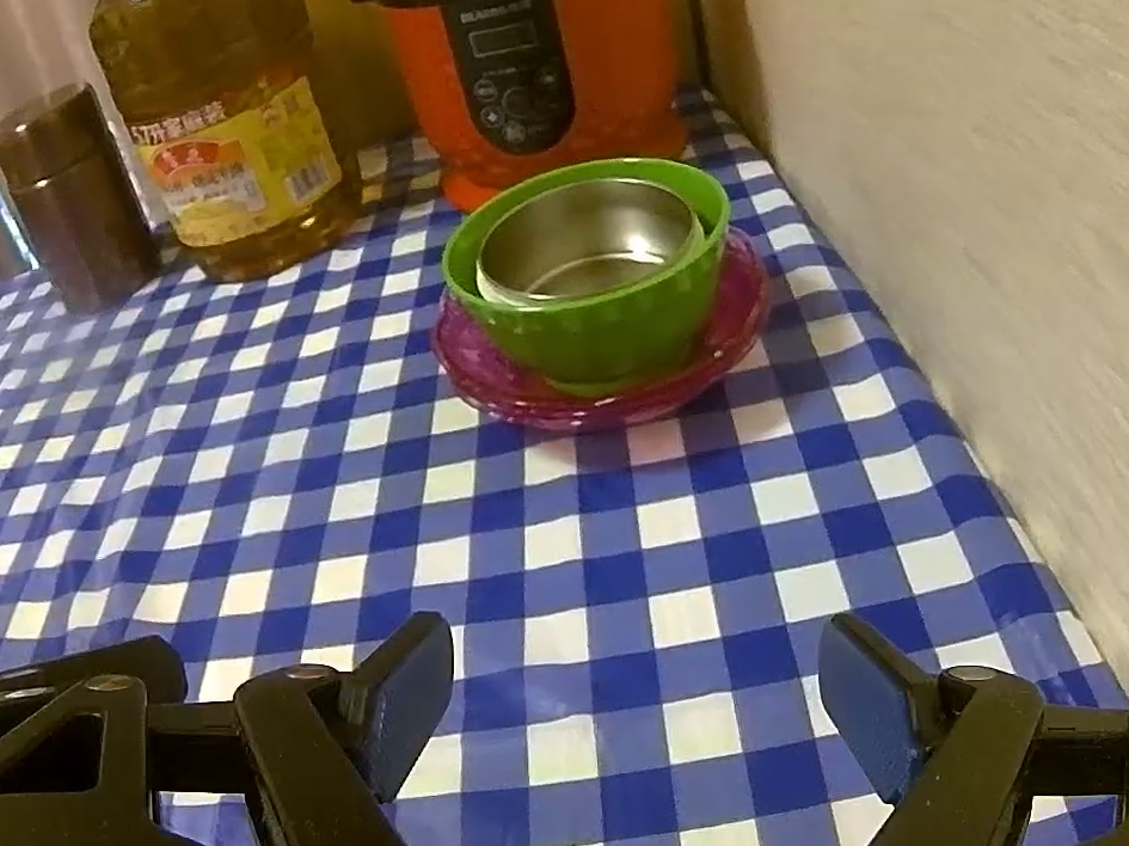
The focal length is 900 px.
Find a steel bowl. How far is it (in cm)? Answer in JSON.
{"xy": [601, 234], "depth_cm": 49.4}
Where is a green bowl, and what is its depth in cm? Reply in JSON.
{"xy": [608, 342], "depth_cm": 41.7}
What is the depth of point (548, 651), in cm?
36.9
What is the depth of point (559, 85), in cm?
58.6
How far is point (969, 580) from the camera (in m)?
0.356
